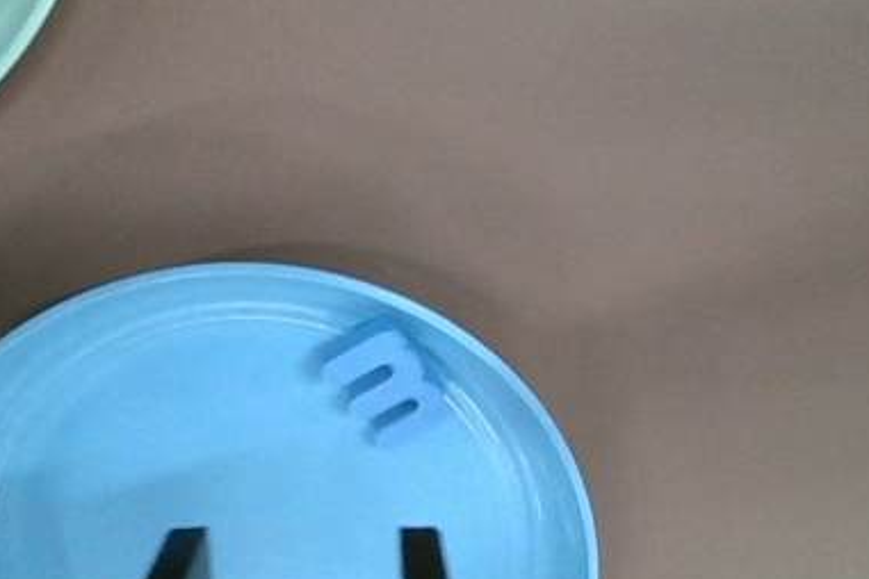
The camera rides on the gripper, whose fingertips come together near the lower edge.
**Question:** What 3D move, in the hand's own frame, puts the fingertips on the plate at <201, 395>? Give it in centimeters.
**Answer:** That's 3.2 cm left, 1.0 cm up and 8.2 cm forward.

